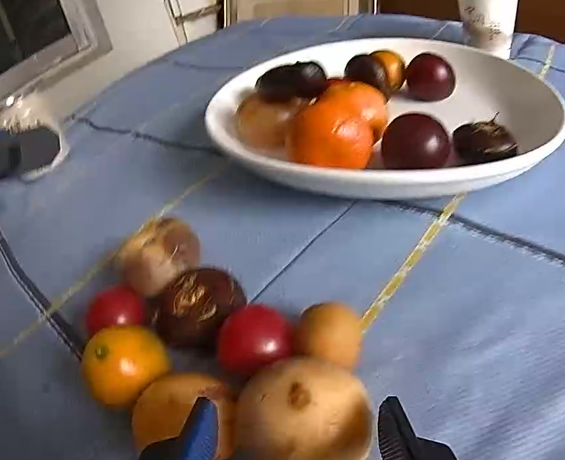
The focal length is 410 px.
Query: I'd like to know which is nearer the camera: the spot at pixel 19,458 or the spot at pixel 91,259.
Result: the spot at pixel 19,458
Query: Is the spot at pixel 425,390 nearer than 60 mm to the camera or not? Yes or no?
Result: no
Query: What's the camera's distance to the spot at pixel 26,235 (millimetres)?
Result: 299 mm
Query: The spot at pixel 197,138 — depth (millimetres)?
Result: 345 mm
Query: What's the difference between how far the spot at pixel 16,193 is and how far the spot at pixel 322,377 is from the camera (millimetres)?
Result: 258 mm
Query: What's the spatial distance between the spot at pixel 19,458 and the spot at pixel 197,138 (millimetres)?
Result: 277 mm
